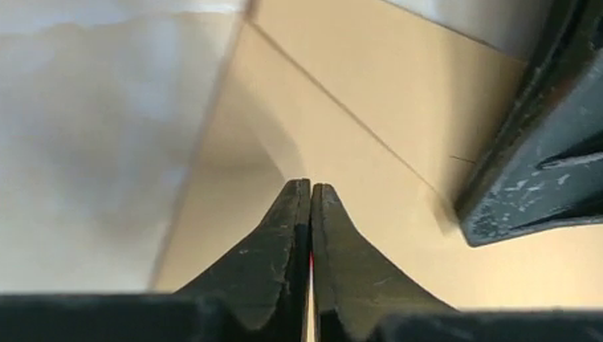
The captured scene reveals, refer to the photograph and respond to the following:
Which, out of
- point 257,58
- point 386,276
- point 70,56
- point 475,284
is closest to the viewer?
point 386,276

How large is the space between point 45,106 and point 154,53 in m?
0.027

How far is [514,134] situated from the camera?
0.169 meters

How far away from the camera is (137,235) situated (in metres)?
0.149

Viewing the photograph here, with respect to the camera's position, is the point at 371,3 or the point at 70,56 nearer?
the point at 70,56

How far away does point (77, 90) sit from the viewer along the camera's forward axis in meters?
0.128

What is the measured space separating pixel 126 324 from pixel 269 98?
120mm

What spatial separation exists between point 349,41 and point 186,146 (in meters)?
0.052

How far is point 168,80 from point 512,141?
0.330 ft

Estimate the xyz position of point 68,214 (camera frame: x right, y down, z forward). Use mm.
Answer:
(-56, 10, 138)

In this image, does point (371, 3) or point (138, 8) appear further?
point (371, 3)

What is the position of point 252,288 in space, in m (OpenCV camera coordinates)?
(-0.007, 0.016, 0.082)

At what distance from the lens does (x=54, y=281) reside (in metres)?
0.143

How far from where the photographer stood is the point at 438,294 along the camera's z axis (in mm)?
210

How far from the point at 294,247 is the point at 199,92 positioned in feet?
0.190

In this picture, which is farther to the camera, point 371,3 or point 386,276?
point 371,3

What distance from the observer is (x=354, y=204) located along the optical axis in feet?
0.581

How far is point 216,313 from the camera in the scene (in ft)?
0.118

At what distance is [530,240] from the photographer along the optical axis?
0.735 ft

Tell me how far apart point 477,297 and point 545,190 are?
6.3cm

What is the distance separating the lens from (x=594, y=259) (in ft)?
0.820

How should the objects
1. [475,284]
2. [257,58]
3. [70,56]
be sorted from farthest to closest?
[475,284] → [257,58] → [70,56]

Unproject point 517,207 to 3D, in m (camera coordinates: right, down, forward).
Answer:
(0.068, 0.011, 0.180)
